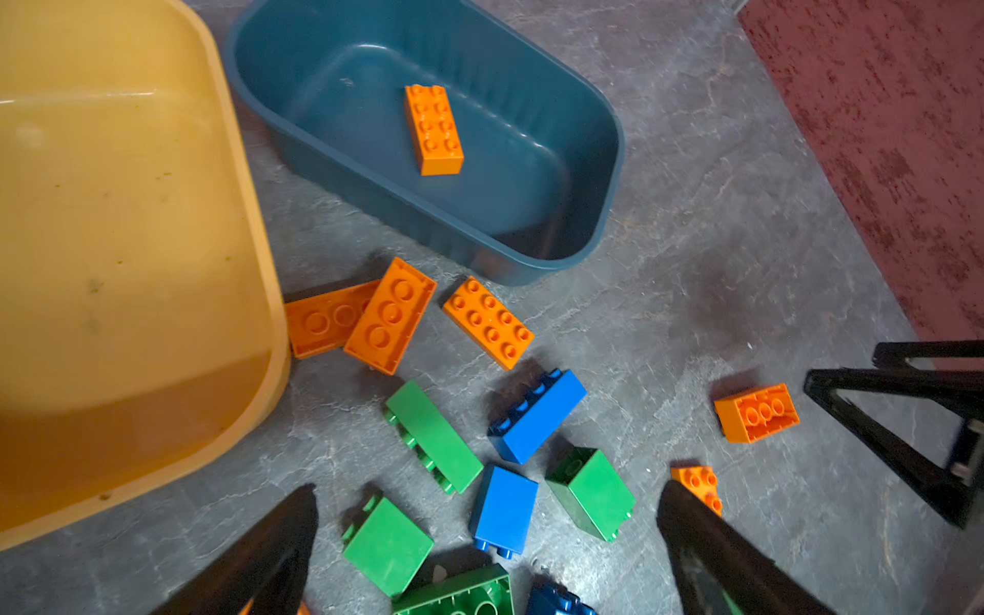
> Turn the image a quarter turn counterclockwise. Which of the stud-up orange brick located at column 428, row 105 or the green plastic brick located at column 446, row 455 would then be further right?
the green plastic brick
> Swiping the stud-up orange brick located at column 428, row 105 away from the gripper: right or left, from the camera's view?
left
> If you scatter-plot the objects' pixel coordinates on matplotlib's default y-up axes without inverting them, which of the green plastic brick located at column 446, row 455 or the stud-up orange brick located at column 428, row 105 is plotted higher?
the green plastic brick
